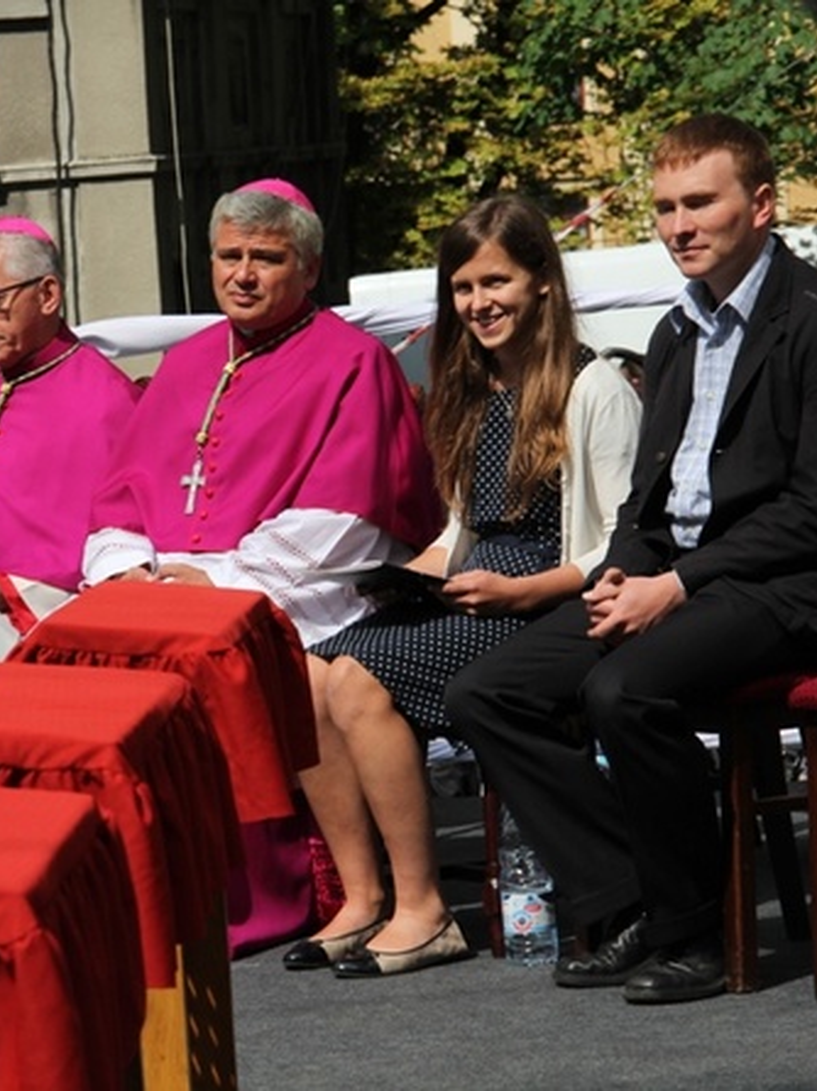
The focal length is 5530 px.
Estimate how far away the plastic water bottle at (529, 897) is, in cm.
1004.4
